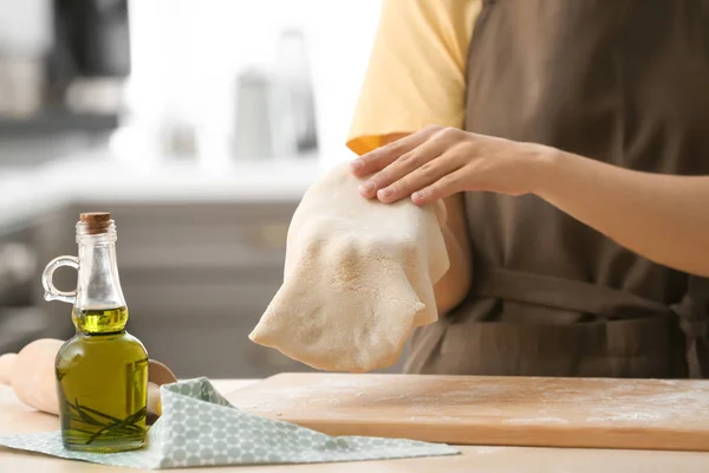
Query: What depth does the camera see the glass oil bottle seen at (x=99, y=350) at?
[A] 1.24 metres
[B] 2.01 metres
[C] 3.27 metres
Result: [A] 1.24 metres
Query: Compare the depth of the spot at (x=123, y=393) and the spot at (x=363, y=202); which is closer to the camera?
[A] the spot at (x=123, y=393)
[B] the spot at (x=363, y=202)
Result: [A] the spot at (x=123, y=393)
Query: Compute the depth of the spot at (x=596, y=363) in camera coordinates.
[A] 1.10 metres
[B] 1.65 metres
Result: [B] 1.65 metres
